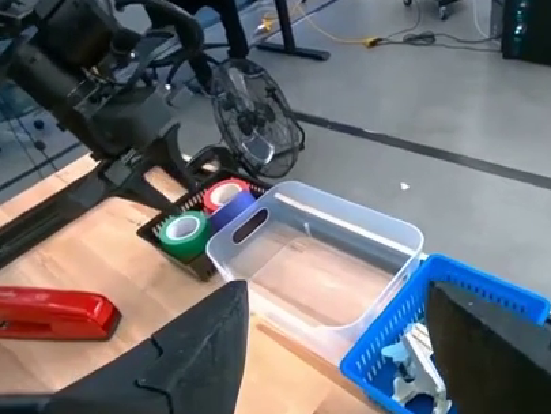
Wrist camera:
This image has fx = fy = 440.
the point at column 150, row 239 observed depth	1.8 ft
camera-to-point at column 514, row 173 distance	6.1 ft
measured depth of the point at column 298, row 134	7.5 ft
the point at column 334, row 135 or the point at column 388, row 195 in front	the point at column 388, row 195
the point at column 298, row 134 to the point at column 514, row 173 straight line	3.4 ft
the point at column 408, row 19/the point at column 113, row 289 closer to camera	the point at column 113, row 289
